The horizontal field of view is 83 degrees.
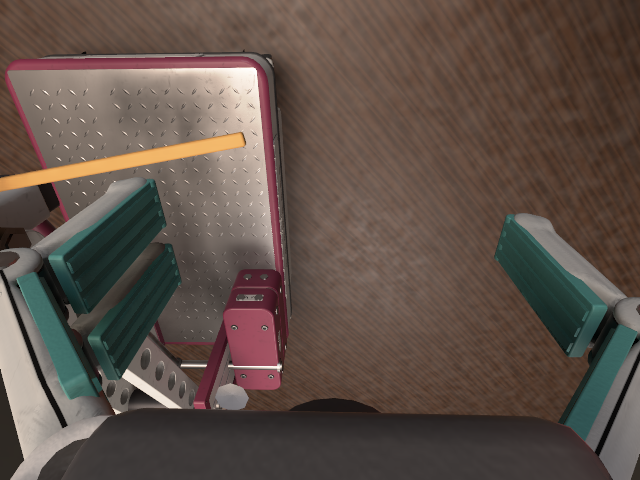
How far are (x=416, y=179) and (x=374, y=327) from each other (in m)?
0.61

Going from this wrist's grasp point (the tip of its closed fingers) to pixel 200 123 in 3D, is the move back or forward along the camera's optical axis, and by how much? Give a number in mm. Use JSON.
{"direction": "forward", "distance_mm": 627}

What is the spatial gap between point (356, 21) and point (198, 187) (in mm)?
544

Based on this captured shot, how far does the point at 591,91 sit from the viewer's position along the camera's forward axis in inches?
36.50

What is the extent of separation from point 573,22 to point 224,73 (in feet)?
2.69

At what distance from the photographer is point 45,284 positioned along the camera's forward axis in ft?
0.25

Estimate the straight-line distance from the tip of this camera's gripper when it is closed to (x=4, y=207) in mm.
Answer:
420

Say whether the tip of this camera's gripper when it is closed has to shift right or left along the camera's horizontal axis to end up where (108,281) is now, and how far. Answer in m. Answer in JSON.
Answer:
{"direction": "left", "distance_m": 0.062}

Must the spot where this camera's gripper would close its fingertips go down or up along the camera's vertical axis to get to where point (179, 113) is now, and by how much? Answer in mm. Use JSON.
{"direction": "up", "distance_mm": 261}

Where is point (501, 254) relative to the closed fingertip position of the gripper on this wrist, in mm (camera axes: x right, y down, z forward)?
(60, 7, -5)

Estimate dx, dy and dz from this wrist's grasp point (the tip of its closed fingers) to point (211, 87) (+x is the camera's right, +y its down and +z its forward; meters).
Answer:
(-0.222, -0.303, 0.590)

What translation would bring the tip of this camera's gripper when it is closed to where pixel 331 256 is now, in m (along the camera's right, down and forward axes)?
(0.034, 0.058, 1.083)

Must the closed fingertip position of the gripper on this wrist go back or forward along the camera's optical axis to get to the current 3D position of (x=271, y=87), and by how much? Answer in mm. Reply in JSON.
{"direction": "forward", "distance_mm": 649}

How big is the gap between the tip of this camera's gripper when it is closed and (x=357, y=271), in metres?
1.12

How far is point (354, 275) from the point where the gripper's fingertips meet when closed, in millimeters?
1135

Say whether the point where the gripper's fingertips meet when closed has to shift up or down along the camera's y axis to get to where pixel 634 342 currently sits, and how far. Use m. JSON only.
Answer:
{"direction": "down", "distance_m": 0.025}

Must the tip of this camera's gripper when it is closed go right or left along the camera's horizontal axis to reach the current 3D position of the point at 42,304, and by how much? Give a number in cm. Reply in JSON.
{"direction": "left", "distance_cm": 5.7}

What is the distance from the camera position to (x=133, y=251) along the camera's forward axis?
0.11 m

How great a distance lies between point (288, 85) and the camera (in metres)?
0.94

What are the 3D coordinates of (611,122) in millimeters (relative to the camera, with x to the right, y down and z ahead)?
(780, -315, 966)
